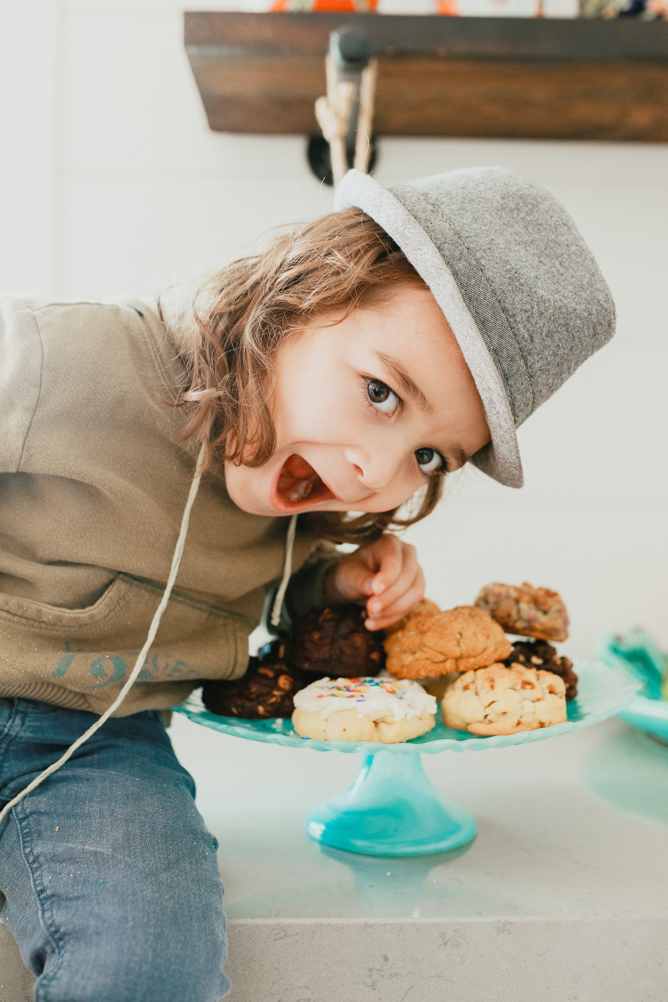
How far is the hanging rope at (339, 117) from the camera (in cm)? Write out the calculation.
Opposite edges: (375, 58), (335, 187)
Physical size: about 16.1 cm
Size in pixels = sqrt((375 - 335)^2 + (187 - 58)^2) = 135 px
Focal length: about 820 px
Distance from the camera = focal length * physical size / size in pixels = 820 * 16.1 / 135 = 97.8 cm
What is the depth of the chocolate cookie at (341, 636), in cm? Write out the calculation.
Opposite edges: (288, 640), (383, 640)
Physical size: about 9.0 cm
Size in pixels = 383 - 288 = 95 px
Distance from the camera = focal length * physical size / size in pixels = 820 * 9.0 / 95 = 77.7 cm
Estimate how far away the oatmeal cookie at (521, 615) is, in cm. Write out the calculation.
Opposite edges: (474, 600), (568, 619)
Physical size: about 9.6 cm
Size in pixels = sqrt((568 - 474)^2 + (619 - 600)^2) = 96 px
Distance from the camera = focal length * physical size / size in pixels = 820 * 9.6 / 96 = 82.0 cm
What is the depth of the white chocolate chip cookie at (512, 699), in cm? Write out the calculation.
Opposite edges: (442, 702), (565, 695)
Physical size: about 10.3 cm
Size in pixels = sqrt((565 - 442)^2 + (702 - 695)^2) = 123 px
Distance from the camera = focal length * physical size / size in pixels = 820 * 10.3 / 123 = 68.7 cm
